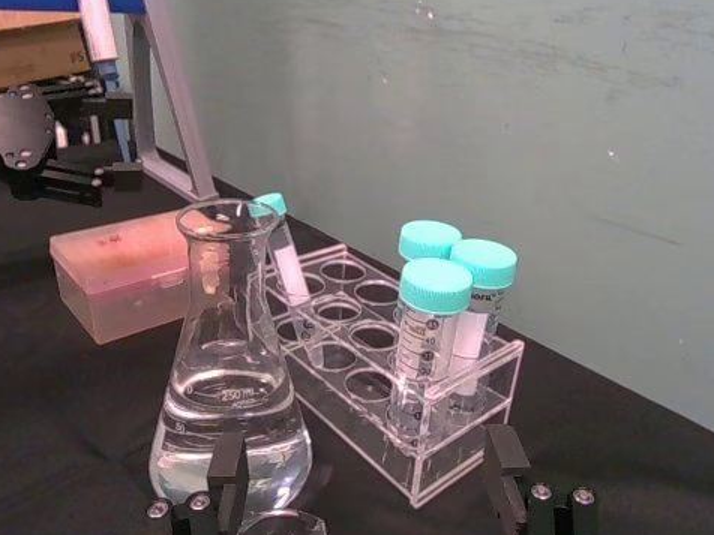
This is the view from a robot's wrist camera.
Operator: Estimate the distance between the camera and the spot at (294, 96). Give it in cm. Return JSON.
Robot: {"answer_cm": 114.6}
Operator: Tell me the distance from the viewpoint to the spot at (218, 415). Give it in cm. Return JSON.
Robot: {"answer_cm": 27.4}
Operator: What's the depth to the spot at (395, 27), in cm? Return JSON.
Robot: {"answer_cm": 91.7}
